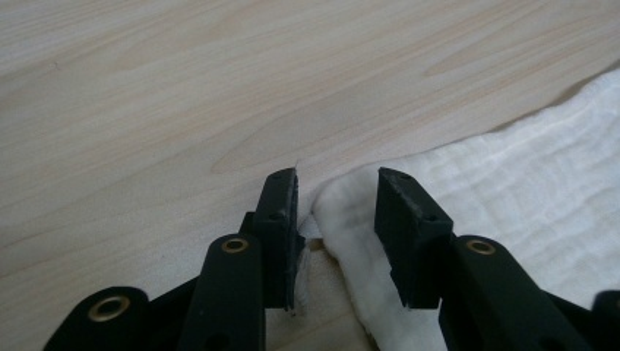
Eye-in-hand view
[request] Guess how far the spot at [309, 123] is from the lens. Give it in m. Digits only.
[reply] 0.130
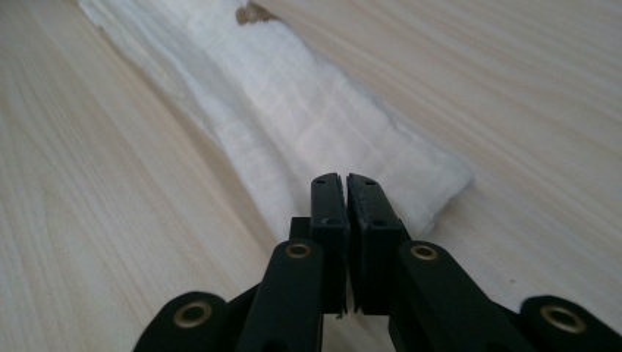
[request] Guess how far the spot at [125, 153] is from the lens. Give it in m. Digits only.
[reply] 0.149
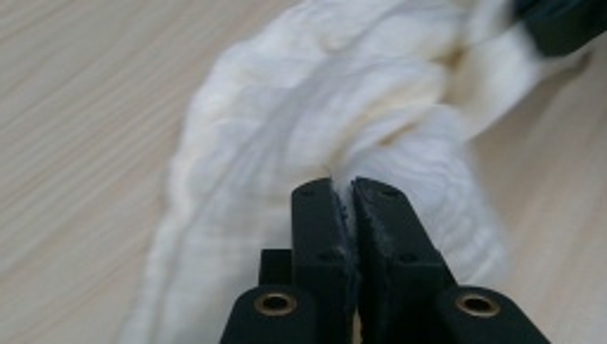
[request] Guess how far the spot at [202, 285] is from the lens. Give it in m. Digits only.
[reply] 0.167
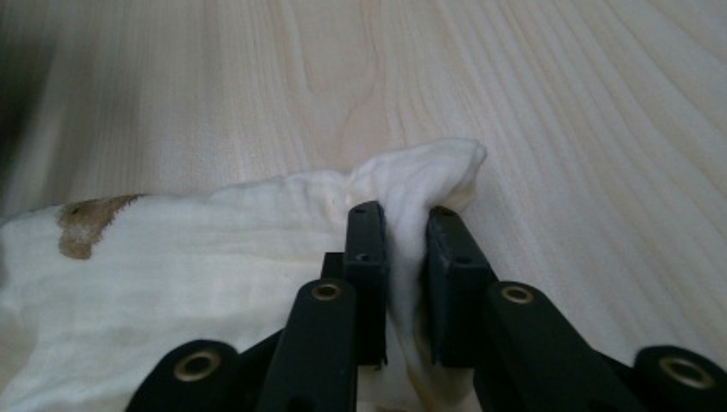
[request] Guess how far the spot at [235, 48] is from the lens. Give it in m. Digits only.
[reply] 0.160
